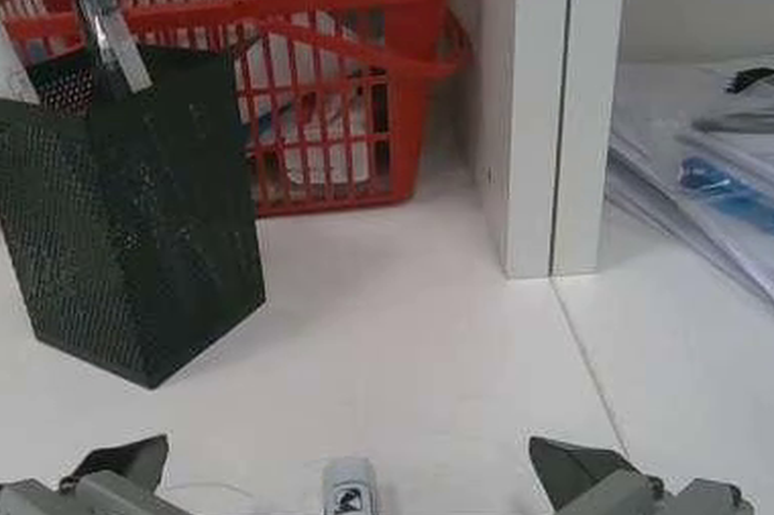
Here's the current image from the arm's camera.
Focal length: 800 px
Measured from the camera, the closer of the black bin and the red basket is the black bin.
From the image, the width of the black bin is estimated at 10 centimetres.
